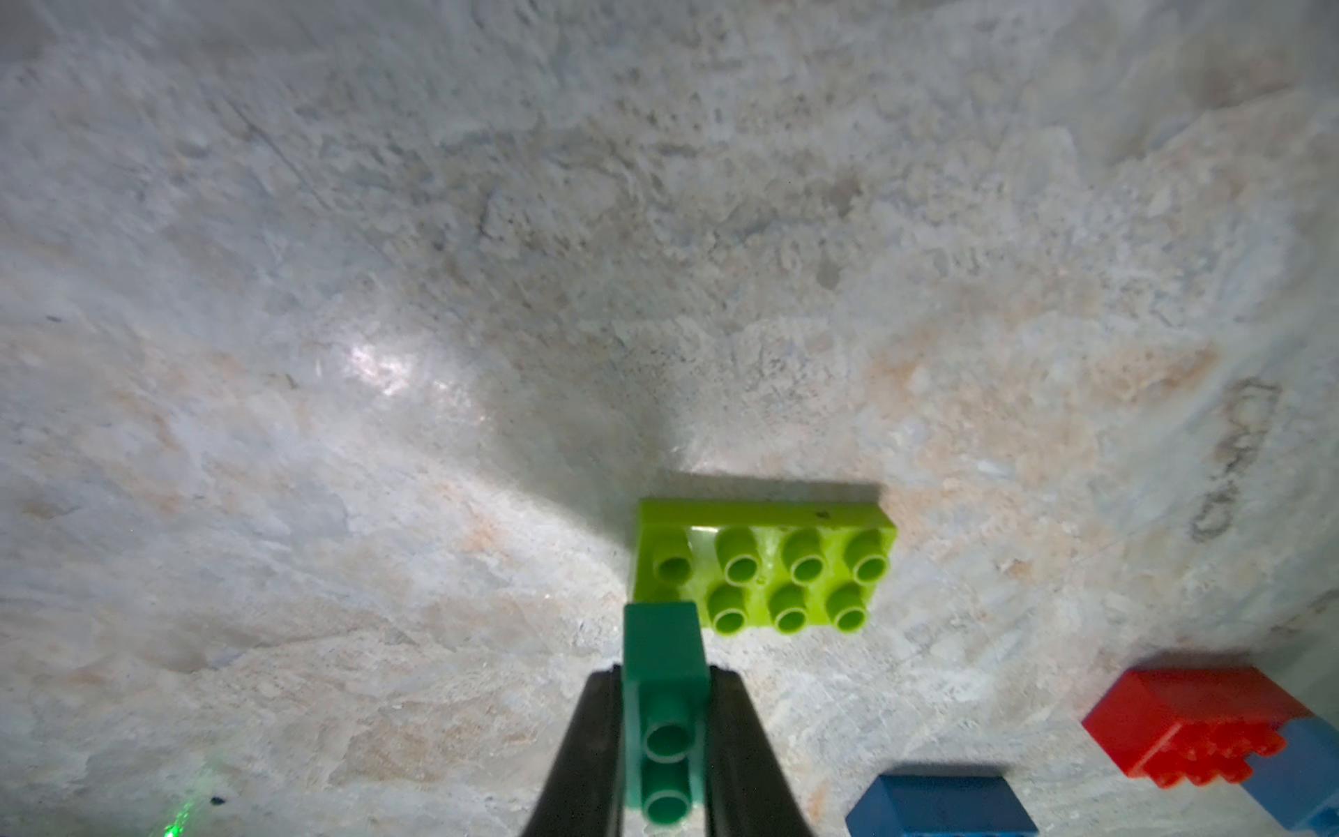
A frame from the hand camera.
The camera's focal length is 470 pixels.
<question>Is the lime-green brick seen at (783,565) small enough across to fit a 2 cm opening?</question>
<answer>No.</answer>
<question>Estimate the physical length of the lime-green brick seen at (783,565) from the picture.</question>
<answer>6.2 cm.</answer>
